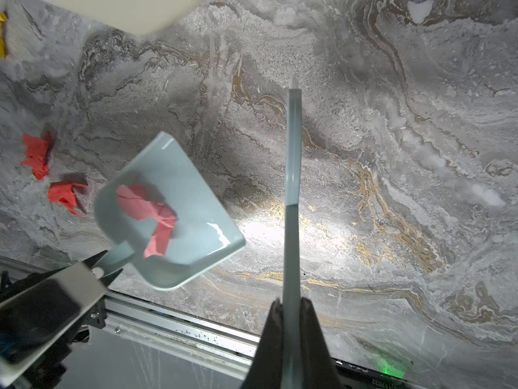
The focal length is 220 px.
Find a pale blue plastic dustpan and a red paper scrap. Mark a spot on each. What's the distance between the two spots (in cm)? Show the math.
Pale blue plastic dustpan: pixel (207, 238), depth ~ 23.9 cm
Red paper scrap: pixel (140, 208), depth ~ 22.4 cm
Gap across the image ~ 7.1 cm
Depth gap = 23.9 - 22.4 = 1.5 cm
Distance = sqrt(gap across the image**2 + depth gap**2) = sqrt(7.1**2 + 1.5**2) = 7.3 cm
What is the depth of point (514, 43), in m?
0.19
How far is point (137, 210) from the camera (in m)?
0.23
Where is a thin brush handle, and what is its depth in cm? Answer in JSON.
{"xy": [291, 299], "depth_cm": 8.8}
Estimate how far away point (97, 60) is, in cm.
30.7
